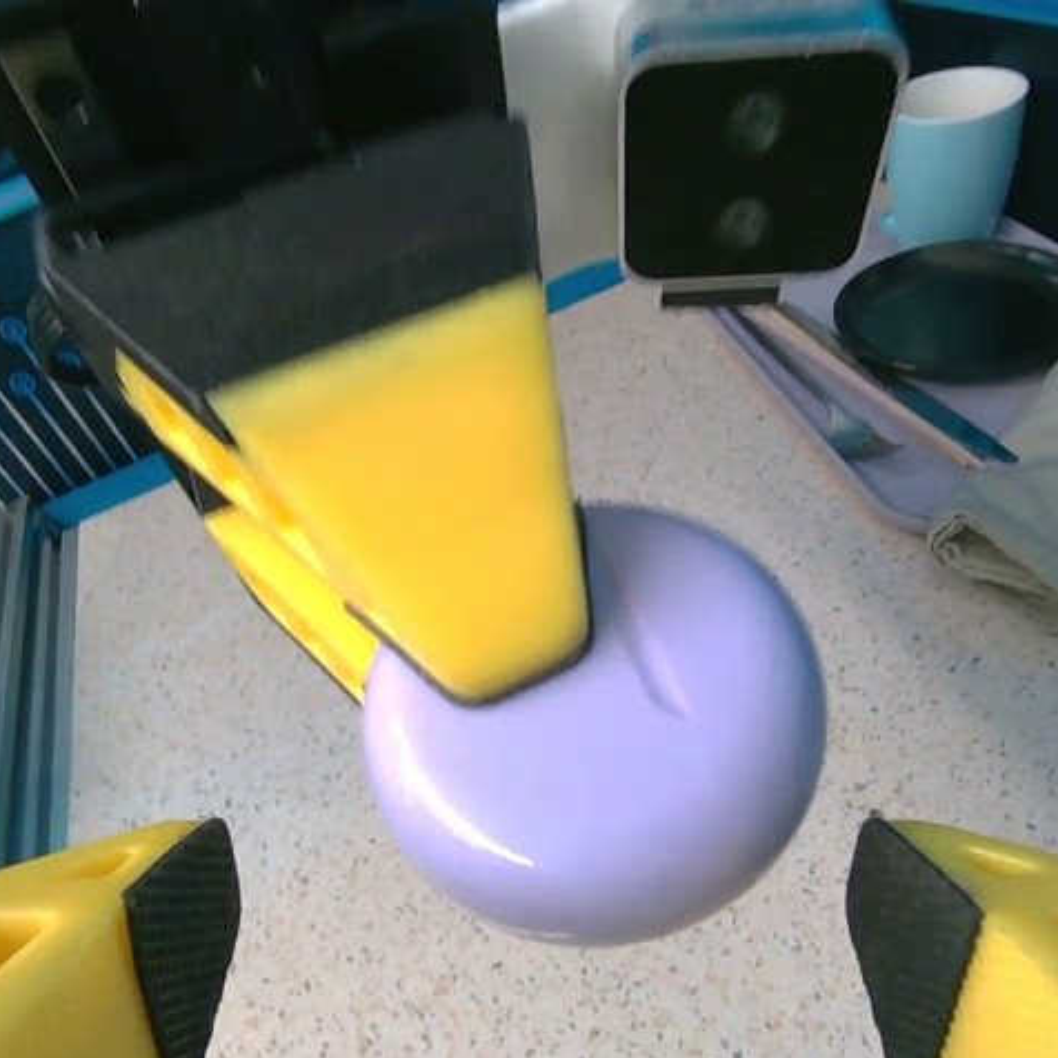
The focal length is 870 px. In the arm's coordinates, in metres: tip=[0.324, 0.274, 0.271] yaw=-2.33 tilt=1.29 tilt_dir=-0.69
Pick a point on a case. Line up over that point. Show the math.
Case: pixel (636, 736)
Where the gripper would land: (540, 865)
Error right in the image ≈ 0.013 m
Error up in the image ≈ 0.004 m
Image right, in the arm's axes = (cos(yaw), sin(yaw)) = (cos(-2.33), sin(-2.33)) = (-0.688, -0.725)
Image up, in the arm's axes = (-sin(yaw), cos(yaw)) = (0.725, -0.688)
Move = error right · image right + error up · image up = 0.013 · (-0.688, -0.725) + 0.004 · (0.725, -0.688) = (-0.006, -0.012) m
Goal = tip + move = (0.324, 0.274) + (-0.006, -0.012) = (0.318, 0.262) m
Length of the move = √((-0.006)² + (-0.012)²) = 0.013 m
Already lined up (within 0.02 m)? 0.013 < 0.02, so yes
